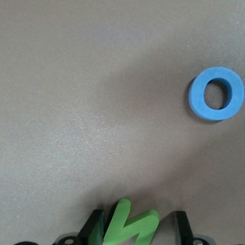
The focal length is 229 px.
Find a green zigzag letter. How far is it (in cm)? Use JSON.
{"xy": [133, 230], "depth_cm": 14.7}
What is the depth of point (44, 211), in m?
0.15
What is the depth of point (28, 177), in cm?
15.0
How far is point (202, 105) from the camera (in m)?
0.14
